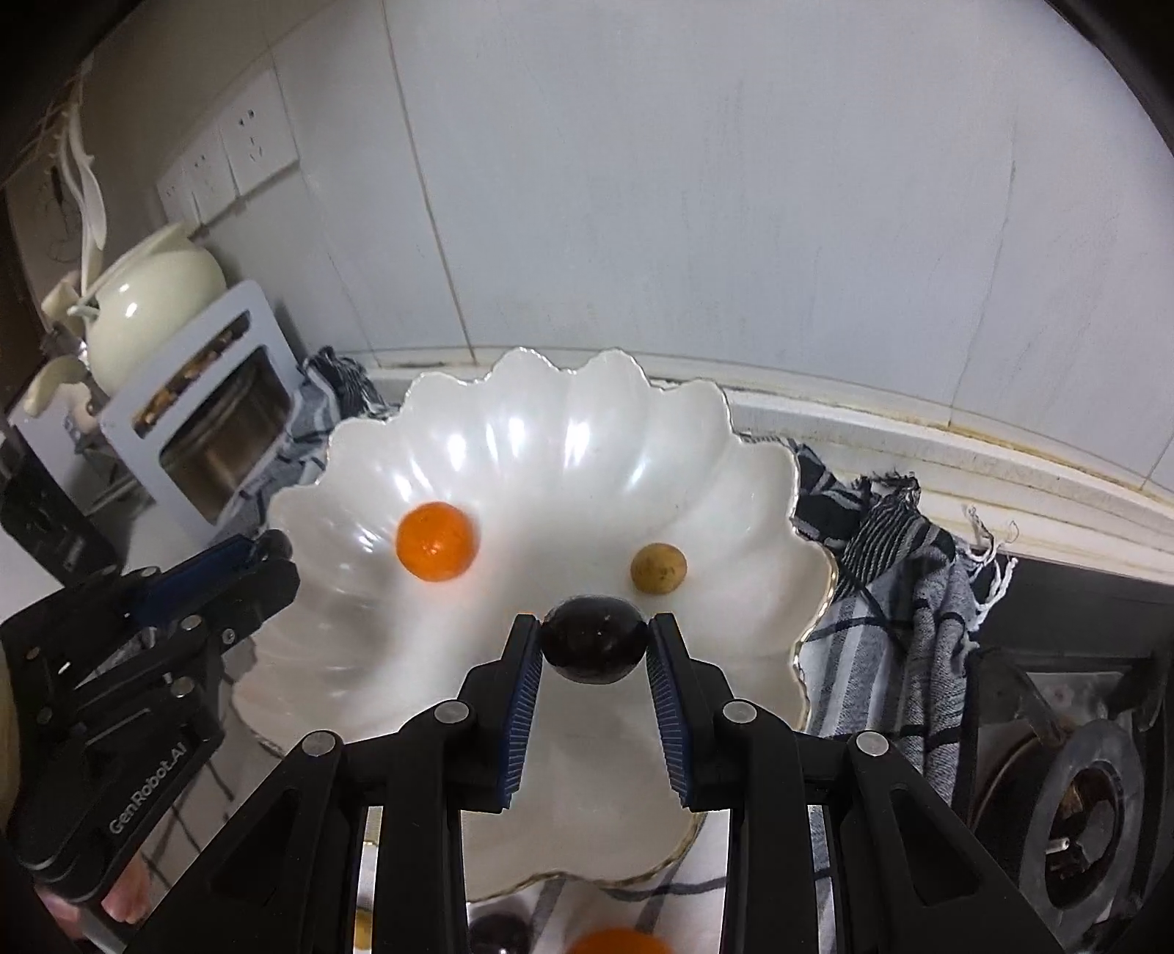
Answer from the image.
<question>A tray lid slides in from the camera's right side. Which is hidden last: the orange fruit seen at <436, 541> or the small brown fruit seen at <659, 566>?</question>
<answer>The orange fruit</answer>
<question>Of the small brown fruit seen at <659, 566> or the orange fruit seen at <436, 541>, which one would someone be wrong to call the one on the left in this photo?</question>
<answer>The small brown fruit</answer>
